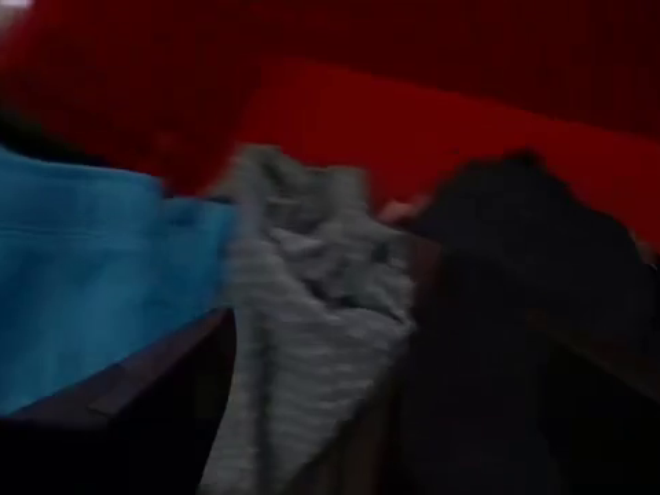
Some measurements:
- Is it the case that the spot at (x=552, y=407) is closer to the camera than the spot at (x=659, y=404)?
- No.
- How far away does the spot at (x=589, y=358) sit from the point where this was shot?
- 3.1 inches.
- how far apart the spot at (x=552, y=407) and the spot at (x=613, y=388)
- 0.7 inches.
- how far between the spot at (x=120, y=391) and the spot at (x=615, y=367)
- 3.1 inches.
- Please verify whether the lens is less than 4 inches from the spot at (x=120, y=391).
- Yes.
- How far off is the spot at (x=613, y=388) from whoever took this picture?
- 2.9 inches.
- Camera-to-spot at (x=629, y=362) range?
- 3.0 inches.
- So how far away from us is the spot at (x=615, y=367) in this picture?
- 2.9 inches.
